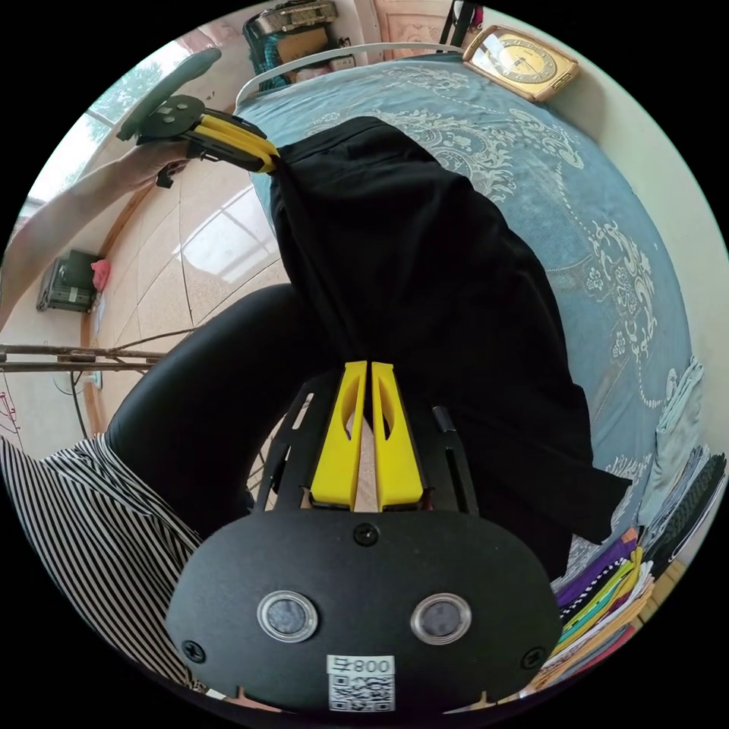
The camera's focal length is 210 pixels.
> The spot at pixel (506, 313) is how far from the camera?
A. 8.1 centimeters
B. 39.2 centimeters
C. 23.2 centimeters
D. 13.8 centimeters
C
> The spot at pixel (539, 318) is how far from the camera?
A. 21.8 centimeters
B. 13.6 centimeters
A
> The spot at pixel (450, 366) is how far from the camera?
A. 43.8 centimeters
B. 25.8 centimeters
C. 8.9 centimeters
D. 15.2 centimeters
B
